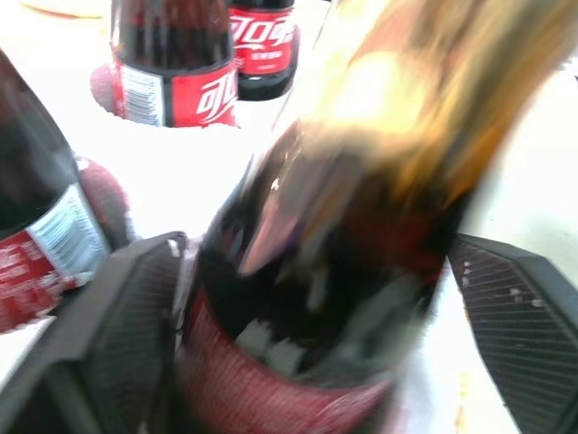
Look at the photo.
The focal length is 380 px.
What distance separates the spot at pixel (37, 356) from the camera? 5.6cm.
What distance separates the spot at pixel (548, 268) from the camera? 7.2cm.
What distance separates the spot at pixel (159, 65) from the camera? 13.1cm.
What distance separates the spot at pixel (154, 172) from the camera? 12.5cm.
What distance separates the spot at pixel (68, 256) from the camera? 9.4cm.
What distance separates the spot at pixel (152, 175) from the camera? 12.4cm.
